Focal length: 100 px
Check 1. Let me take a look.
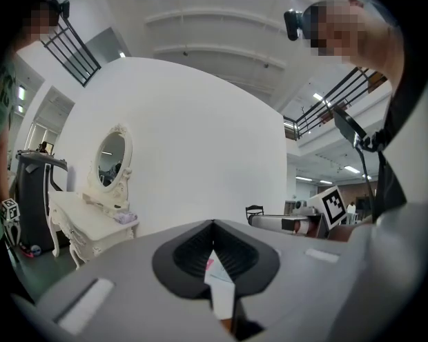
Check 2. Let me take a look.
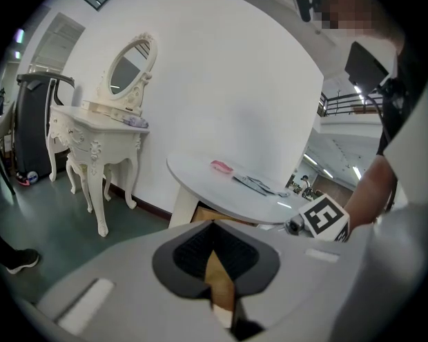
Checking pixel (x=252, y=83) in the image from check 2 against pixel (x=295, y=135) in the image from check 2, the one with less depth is pixel (x=252, y=83) in the image from check 2.
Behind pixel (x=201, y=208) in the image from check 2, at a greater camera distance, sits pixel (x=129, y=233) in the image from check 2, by 27.6 centimetres.
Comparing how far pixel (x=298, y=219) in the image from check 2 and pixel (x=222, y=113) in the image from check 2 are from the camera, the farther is pixel (x=222, y=113) in the image from check 2.
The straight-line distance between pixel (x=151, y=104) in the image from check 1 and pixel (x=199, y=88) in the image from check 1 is 55.2 centimetres.
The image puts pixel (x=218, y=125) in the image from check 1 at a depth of 89.2 centimetres.
